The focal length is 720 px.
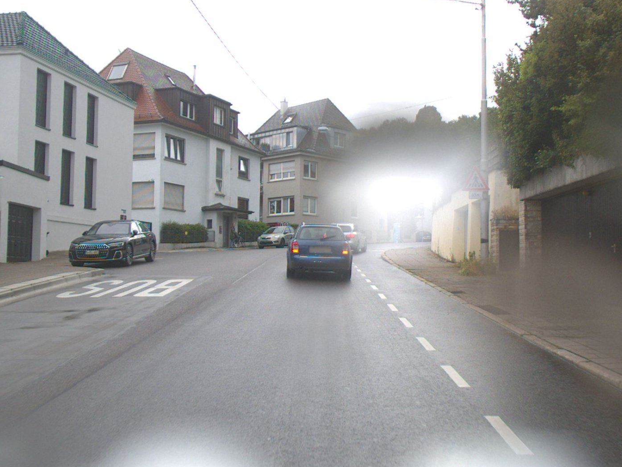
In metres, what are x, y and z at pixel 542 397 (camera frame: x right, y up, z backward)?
(2.08, -1.40, -6.47)

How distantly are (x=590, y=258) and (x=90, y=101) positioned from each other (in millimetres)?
26219

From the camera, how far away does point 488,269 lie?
21287 millimetres

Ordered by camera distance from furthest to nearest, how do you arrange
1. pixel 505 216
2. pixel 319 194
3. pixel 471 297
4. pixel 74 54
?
pixel 319 194 > pixel 74 54 > pixel 505 216 > pixel 471 297

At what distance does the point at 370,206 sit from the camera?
70.0 metres

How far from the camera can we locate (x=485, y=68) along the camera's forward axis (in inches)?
865

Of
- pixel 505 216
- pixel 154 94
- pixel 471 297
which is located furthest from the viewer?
pixel 154 94

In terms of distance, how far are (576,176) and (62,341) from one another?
10686mm

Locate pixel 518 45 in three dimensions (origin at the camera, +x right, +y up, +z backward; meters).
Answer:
(4.45, 3.83, -15.32)

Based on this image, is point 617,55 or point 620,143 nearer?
point 620,143

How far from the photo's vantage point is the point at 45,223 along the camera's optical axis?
28372 mm

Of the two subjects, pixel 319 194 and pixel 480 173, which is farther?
pixel 319 194

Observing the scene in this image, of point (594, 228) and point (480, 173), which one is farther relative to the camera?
point (480, 173)

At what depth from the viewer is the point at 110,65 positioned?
5122cm

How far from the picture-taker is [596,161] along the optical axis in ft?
44.6

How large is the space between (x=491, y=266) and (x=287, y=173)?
159 ft

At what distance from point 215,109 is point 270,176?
612 inches

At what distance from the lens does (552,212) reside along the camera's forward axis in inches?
704

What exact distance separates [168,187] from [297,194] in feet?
60.9

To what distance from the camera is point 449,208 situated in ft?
97.1

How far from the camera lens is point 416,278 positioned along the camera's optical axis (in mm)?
20309

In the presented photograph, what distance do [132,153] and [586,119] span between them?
29269 mm

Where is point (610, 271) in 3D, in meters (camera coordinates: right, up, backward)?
(5.97, -0.73, -14.29)
